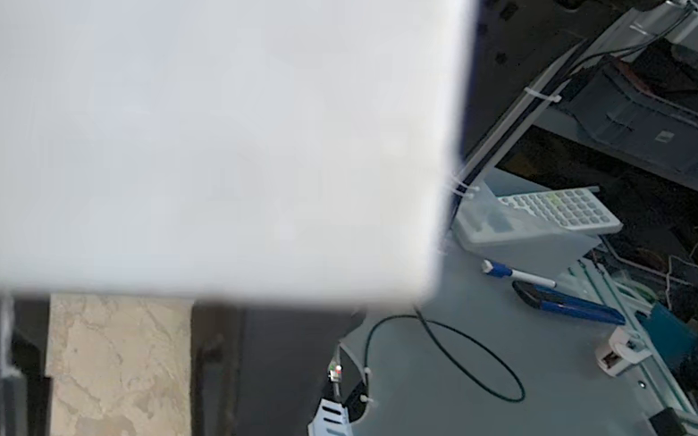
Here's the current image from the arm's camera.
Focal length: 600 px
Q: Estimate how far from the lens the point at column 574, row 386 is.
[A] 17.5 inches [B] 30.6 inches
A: B
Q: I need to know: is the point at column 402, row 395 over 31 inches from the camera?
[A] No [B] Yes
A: A
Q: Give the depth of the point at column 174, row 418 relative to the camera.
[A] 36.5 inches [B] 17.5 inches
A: B
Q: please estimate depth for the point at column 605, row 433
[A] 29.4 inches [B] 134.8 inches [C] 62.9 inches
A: A
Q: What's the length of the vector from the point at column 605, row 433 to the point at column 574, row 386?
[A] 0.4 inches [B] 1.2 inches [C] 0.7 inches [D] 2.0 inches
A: D
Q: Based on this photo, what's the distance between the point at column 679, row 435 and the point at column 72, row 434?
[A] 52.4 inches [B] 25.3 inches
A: B
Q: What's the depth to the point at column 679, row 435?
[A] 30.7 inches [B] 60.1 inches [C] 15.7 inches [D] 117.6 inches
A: A
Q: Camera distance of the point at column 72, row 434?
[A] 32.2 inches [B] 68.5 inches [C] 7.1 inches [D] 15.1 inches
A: D
